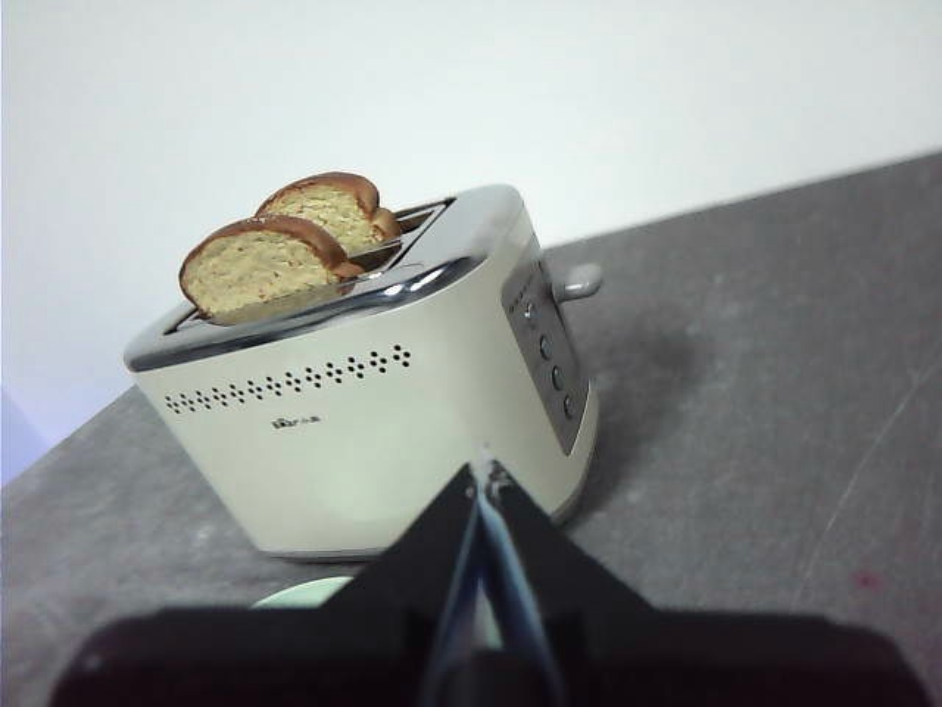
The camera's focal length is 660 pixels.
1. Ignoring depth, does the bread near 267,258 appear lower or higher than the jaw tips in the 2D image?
Higher
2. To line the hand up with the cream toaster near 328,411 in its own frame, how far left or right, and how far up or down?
Left 3.2 inches, then down 3.4 inches
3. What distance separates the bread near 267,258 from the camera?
13.8 inches
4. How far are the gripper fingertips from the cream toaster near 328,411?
9.2 inches
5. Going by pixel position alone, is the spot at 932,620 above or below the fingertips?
Below
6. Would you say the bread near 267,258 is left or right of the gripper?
Left
